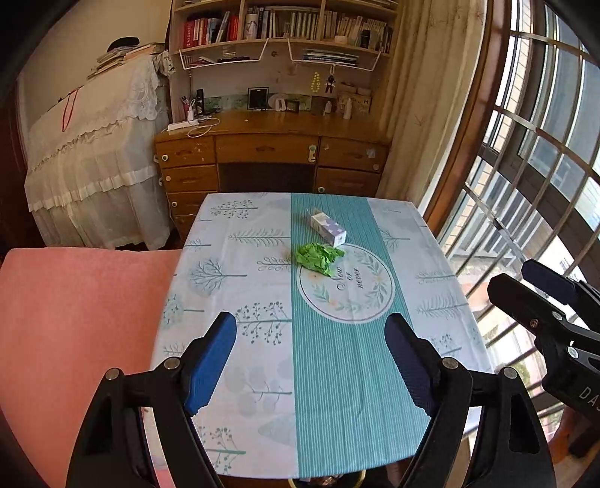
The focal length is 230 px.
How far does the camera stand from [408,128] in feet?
2.49

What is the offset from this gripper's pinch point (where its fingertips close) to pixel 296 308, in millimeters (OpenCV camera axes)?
(-25, 57, 284)

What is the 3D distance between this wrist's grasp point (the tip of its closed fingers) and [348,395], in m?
0.27

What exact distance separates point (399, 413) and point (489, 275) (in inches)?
26.79

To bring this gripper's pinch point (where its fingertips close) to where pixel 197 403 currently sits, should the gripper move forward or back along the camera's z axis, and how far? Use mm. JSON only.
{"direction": "back", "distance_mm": 66}

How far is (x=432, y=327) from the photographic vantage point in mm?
405

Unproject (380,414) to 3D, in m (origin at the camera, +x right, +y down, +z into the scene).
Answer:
(0.113, 0.248, 0.293)

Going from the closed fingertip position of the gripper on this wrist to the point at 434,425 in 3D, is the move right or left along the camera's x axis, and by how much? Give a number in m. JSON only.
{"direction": "right", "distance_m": 0.038}

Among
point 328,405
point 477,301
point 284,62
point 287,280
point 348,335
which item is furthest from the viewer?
point 284,62

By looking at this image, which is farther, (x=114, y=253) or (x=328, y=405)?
(x=114, y=253)

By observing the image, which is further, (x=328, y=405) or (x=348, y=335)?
(x=348, y=335)

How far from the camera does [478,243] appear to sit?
2.415 ft

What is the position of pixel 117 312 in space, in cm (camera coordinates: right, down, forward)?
(-53.7, 15.4, 46.6)

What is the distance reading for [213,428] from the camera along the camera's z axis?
0.25 m

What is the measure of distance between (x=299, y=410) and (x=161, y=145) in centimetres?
121.2

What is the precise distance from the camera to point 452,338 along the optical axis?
389mm

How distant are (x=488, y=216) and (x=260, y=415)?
3.028 ft

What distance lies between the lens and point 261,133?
2.986 feet

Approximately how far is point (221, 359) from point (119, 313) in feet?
2.05

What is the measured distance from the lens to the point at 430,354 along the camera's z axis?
0.08 meters

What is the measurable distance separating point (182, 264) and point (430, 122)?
0.89 m

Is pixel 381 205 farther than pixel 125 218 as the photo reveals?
No

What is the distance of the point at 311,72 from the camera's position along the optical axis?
1.06 metres

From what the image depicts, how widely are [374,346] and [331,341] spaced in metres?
0.08

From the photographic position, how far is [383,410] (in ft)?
0.98

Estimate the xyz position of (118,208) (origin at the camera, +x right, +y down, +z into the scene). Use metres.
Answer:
(-1.117, -0.288, 0.984)

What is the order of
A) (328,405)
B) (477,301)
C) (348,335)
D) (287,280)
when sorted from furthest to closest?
1. (477,301)
2. (287,280)
3. (348,335)
4. (328,405)
